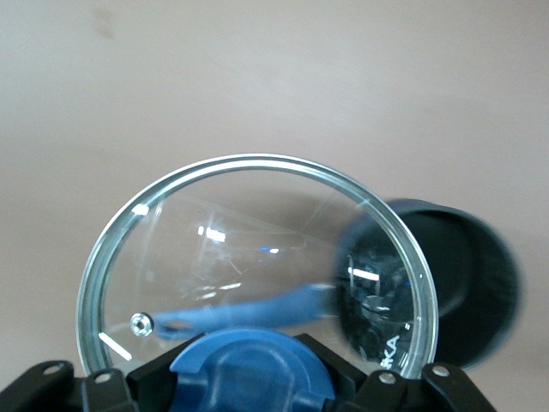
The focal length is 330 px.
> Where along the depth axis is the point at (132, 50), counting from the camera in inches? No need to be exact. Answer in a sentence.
In camera coordinates, the point at (132, 50) has a depth of 15 in.
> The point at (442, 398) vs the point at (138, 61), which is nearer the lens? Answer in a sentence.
Comparing the point at (442, 398) with the point at (138, 61), the nearer to the camera is the point at (442, 398).
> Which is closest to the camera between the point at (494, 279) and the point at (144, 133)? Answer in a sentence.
Depth-wise, of the point at (494, 279) and the point at (144, 133), the nearer is the point at (494, 279).
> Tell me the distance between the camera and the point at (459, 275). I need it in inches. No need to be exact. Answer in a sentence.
The estimated depth of the point at (459, 275) from the camera is 14 in.
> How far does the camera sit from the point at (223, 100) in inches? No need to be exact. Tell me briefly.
The camera depth at the point at (223, 100) is 15 in.
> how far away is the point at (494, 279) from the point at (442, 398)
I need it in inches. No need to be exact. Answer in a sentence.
The 3D distance between the point at (442, 398) and the point at (494, 279) comes to 12 in.
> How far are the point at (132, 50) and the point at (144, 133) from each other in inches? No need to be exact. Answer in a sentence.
As the crow flies, the point at (132, 50) to the point at (144, 133) is 4 in.
